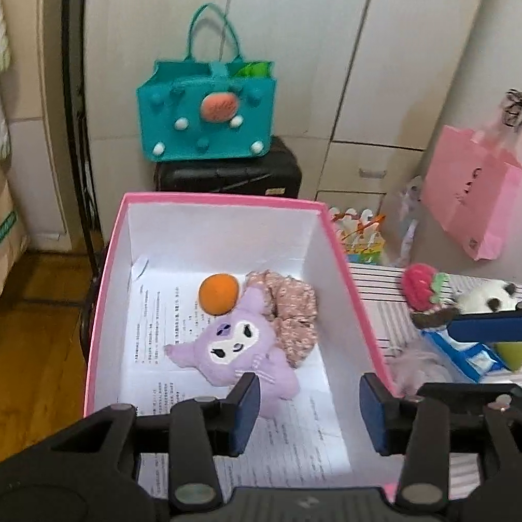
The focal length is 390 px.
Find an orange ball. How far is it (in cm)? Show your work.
Pixel: (219, 293)
Opposite edges: (197, 294), (239, 294)
Size in the image = 239 - 197 = 42 px
Physical size ≈ 4.3 cm
Depth = focal length × physical size / size in the image = 390 × 4.3 / 42 = 39.9 cm
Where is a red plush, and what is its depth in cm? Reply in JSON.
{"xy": [421, 283], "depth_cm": 46.8}
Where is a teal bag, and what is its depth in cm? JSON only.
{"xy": [206, 112], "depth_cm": 72.6}
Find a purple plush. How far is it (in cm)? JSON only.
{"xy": [245, 350], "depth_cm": 33.7}
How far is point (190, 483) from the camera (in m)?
0.06
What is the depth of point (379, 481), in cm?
27.2
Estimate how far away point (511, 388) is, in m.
0.15
